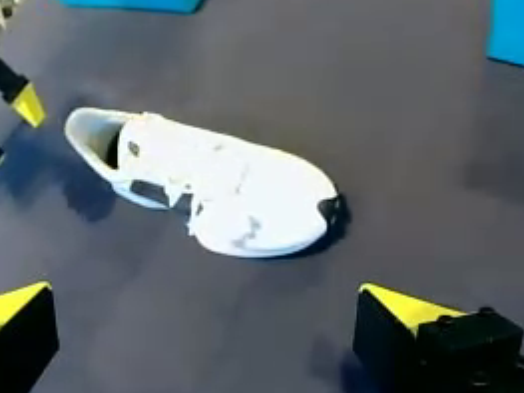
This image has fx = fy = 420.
1. Let me know whether the shoe at pixel column 252, row 198 exceeds 5 cm in width. Write 1 for yes and 0 for no.
1
